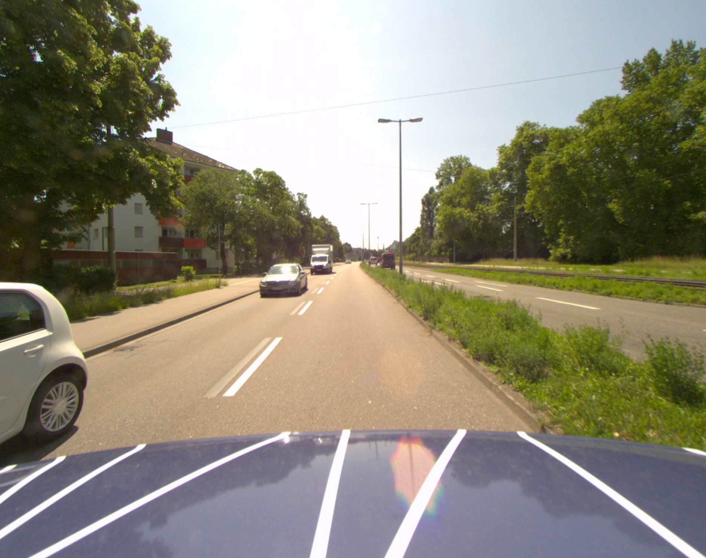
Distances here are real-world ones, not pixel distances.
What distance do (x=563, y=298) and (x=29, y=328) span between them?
15.6 metres

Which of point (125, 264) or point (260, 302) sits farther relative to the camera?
point (125, 264)

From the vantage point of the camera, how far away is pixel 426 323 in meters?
7.91

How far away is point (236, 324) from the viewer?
937 cm

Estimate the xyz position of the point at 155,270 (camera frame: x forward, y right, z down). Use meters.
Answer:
(25.40, -14.87, -0.64)

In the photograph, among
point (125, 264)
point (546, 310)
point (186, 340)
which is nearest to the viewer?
point (186, 340)

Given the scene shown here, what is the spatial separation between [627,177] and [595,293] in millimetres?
33398

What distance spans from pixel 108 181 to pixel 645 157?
49487 mm

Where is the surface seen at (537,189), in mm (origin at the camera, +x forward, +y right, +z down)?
(45827, 24738, -12121)

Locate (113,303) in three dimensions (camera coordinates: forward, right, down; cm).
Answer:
(1047, -741, 75)

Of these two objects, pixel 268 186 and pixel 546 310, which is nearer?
pixel 546 310

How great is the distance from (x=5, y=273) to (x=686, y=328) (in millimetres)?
18981

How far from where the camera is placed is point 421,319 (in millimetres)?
8390

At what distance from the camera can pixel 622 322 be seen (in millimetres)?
8636

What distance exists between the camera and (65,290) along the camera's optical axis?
44.3 feet

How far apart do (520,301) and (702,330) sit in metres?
5.36

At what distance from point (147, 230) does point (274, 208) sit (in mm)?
14663

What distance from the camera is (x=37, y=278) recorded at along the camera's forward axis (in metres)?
14.3

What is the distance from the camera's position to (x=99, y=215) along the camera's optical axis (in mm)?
18541

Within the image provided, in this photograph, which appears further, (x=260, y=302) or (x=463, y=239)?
(x=463, y=239)

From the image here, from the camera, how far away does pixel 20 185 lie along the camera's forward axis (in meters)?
13.1

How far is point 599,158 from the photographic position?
1686 inches

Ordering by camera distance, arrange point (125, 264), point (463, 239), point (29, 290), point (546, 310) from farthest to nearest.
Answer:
point (463, 239) > point (125, 264) > point (29, 290) > point (546, 310)
